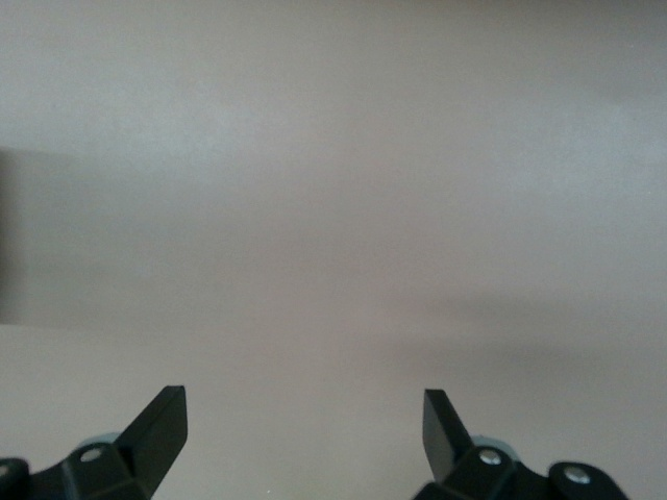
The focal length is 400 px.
> How far would I have to move to get from the surface at <561, 141> to the surface at <474, 293> in a straight line in mm? Answer in a sentence.
I get 237 mm.
> Which has more distance from the camera: the surface at <561, 141> or the surface at <131, 474>? Answer in a sentence.
The surface at <561, 141> is further away.
> Estimate the camera's range to the surface at <520, 308>. I need it in mm. Tell me briefly.
574 mm.
> what depth is the surface at <474, 293> at
I need it in mm. Answer in a sentence.
I'd estimate 572 mm.
> The surface at <109, 102> is how far from the camera in mm? Answer in a sentence.
The camera is 546 mm from the surface at <109, 102>.
> From where the camera stands, is the surface at <511, 477> or the surface at <574, 113> closer? Answer in a sentence.
The surface at <511, 477> is in front.
